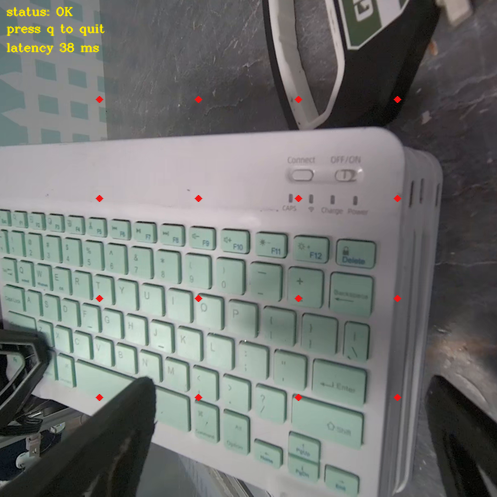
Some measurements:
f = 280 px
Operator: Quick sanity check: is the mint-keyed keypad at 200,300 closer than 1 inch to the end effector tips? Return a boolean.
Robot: false
